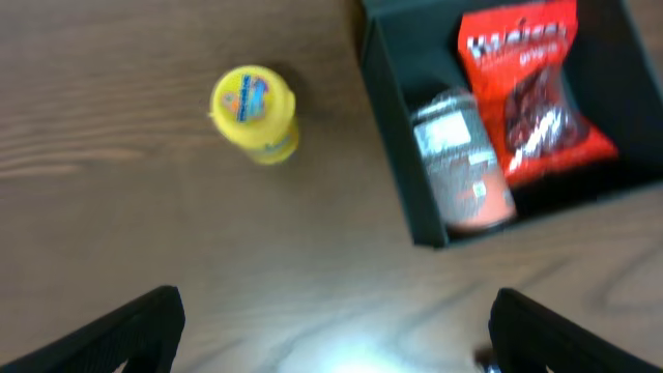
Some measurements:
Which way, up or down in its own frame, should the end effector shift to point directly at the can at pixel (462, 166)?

down

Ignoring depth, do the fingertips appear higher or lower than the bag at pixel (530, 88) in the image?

lower

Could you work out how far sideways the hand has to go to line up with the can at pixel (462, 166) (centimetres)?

9.7 centimetres to the right

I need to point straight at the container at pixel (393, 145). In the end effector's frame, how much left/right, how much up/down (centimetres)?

5.3 centimetres to the right and 2.6 centimetres down

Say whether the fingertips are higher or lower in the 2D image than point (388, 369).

higher

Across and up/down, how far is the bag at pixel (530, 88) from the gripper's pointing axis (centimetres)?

16.5 centimetres to the right and 2.3 centimetres up

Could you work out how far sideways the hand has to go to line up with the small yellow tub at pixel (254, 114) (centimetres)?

5.4 centimetres to the left

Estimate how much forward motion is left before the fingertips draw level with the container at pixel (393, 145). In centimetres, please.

21.3 centimetres

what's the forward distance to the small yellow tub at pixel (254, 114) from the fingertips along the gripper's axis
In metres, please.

0.158 metres

